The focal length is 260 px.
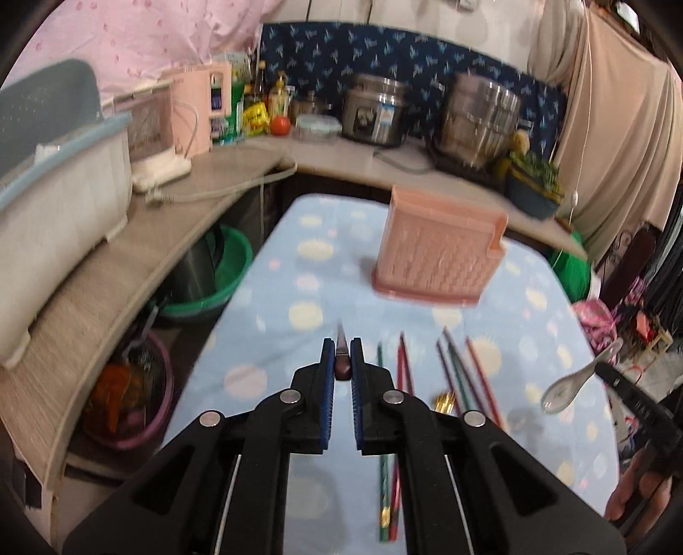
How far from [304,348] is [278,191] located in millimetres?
639

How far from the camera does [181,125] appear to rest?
0.47 meters

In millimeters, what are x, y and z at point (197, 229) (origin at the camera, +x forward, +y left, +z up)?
(336, 211, 68)

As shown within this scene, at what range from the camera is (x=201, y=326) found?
58.9 cm

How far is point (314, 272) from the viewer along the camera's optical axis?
0.40 metres

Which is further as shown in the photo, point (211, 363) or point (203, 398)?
point (211, 363)

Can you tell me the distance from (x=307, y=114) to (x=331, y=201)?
595 millimetres

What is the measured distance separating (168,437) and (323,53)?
1.32 meters

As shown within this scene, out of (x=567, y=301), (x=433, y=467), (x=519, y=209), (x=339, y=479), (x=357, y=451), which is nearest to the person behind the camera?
(x=433, y=467)

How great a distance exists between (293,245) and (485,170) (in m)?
0.74

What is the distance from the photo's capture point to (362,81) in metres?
0.71

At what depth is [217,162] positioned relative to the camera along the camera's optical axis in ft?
1.72

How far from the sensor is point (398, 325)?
0.35m

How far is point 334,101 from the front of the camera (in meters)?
1.01

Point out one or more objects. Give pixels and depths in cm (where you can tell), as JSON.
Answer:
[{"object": "blue dotted tablecloth", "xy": [325, 273], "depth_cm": 40.4}, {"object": "dish bin", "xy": [56, 192]}, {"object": "counter", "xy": [141, 239], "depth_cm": 30.0}, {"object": "dark brown chopstick", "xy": [342, 354], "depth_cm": 11.7}, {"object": "spoon", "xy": [572, 387]}, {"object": "pink perforated utensil basket", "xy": [440, 250], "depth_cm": 32.7}]

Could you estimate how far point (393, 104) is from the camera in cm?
74.2

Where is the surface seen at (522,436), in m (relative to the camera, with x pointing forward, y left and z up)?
(0.231, -0.233, -0.206)

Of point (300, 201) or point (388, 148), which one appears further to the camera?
point (388, 148)
